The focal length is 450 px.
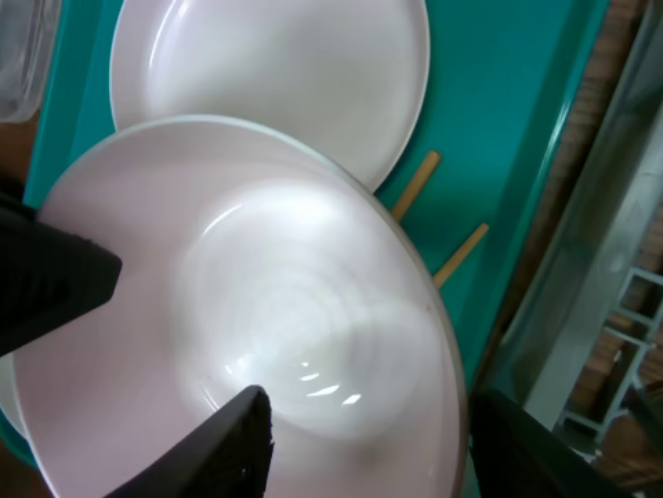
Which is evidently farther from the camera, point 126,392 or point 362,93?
point 362,93

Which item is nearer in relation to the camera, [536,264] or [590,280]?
[590,280]

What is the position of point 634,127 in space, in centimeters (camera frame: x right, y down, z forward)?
(9.6, -3.8, 13.3)

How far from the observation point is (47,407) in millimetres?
128

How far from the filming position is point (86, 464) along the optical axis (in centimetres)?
13.1

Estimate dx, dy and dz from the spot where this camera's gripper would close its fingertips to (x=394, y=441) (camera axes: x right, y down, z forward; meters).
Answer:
(0.010, 0.021, 0.034)

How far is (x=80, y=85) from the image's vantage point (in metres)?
0.303

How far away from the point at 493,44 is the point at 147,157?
175mm

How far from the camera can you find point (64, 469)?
0.127 meters

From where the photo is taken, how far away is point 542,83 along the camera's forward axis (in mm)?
202

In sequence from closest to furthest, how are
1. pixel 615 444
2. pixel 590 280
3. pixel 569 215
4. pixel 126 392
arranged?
pixel 590 280
pixel 126 392
pixel 569 215
pixel 615 444

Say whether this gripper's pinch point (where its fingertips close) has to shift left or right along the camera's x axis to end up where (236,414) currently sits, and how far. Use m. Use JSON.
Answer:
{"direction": "left", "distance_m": 0.024}

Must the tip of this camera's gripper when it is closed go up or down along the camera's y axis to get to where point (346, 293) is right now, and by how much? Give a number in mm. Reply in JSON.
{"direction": "up", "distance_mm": 21}

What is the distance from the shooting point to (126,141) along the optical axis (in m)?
0.104

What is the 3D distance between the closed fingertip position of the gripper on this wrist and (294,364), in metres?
0.052

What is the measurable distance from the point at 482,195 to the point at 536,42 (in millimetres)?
76

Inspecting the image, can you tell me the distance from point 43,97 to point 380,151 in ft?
0.748

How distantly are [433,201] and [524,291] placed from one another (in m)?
0.062

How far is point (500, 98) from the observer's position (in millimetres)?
209

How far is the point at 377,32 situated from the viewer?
0.744 feet

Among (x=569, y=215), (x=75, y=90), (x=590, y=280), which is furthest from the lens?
(x=75, y=90)

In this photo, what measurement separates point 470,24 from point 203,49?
151mm

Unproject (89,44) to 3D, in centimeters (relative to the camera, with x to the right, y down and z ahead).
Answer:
(-15.4, -13.0, 29.8)

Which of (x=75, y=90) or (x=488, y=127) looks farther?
(x=75, y=90)

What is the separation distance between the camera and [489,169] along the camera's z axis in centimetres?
21.3

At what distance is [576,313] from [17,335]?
14.1 cm

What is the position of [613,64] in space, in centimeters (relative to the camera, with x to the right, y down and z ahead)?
(12.7, -8.3, 19.0)
